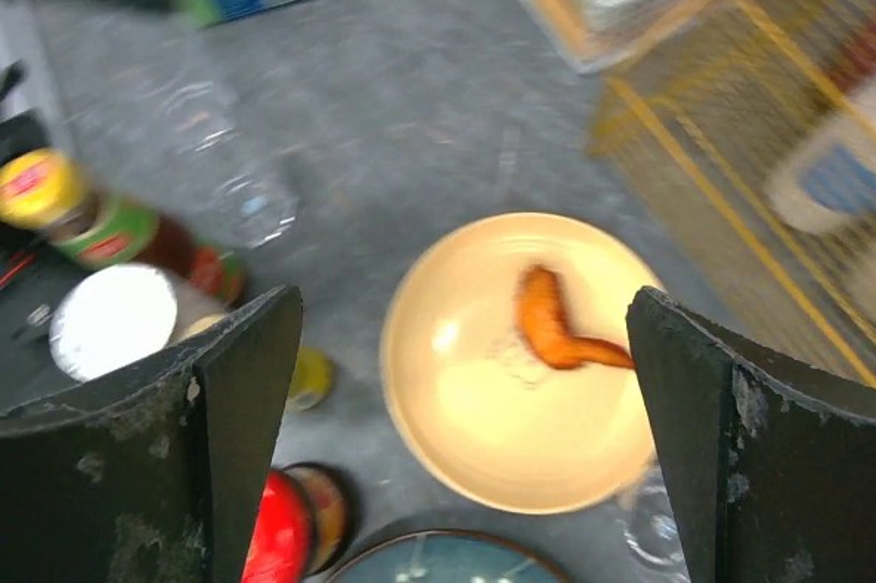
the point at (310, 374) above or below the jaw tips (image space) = Below.
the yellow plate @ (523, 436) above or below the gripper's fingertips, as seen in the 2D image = Below.
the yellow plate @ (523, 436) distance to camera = 38.8 cm.
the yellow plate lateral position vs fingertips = Right by 3.9 cm.
